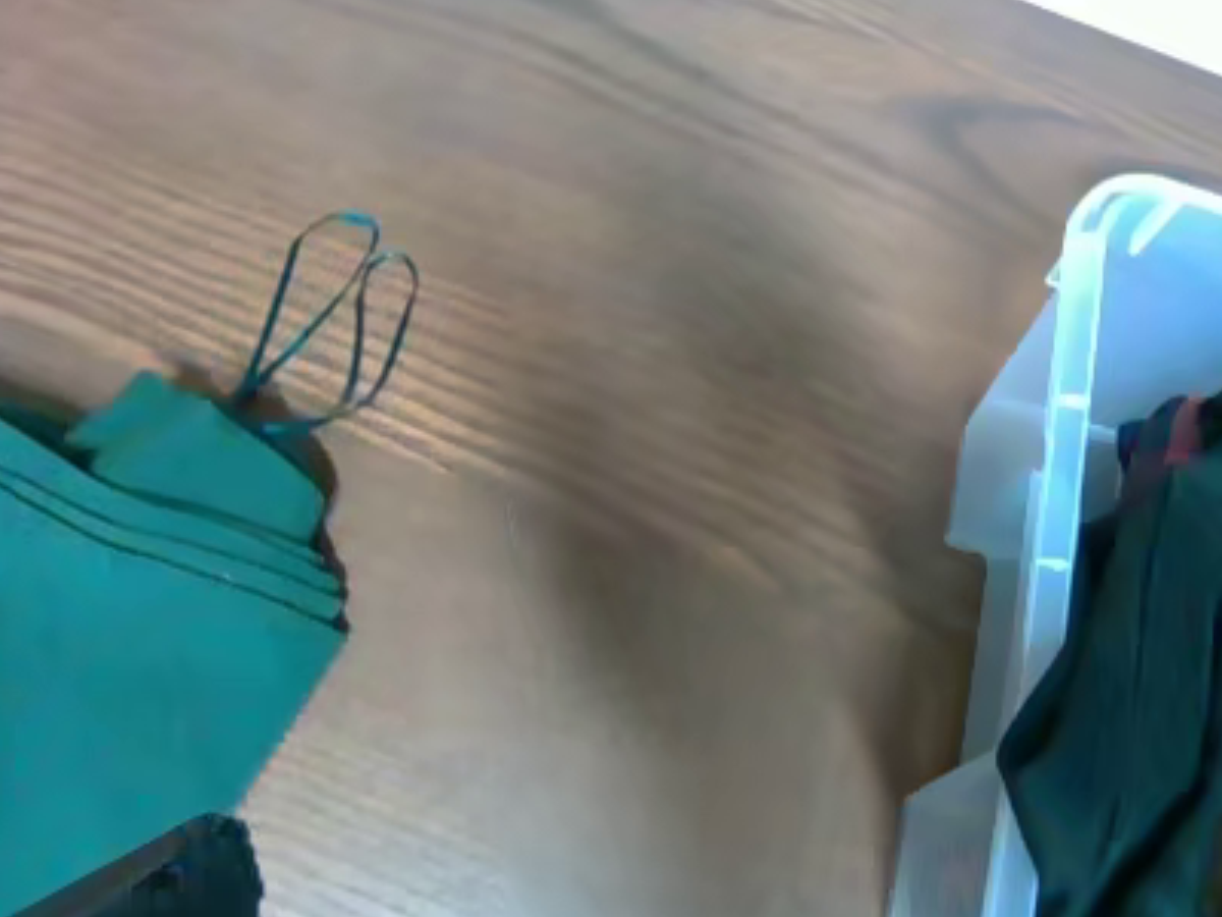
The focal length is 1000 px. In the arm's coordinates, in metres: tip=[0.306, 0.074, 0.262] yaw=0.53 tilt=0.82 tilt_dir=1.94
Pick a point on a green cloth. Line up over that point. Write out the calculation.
Green cloth: pixel (1, 698)
Going straight down, the gripper lands at: (573, 877)
Offset right in the image ≈ -0.191 m
Offset up in the image ≈ 0.053 m
Image right, in the arm's axes = (cos(yaw), sin(yaw)) = (cos(0.53), sin(0.53)) = (0.863, 0.506)
Image up, in the arm's axes = (-sin(yaw), cos(yaw)) = (-0.506, 0.863)
Move = offset right × image right + offset up × image up = -0.191 × (0.863, 0.506) + 0.053 × (-0.506, 0.863) = (-0.192, -0.051) m
New position = tip + move = (0.306, 0.074) + (-0.192, -0.051) = (0.114, 0.023) m
Distance to move = √((-0.192)² + (-0.051)²) = 0.199 m
Lined up before the move (within 0.02 m)? 0.199 ≥ 0.02, so no
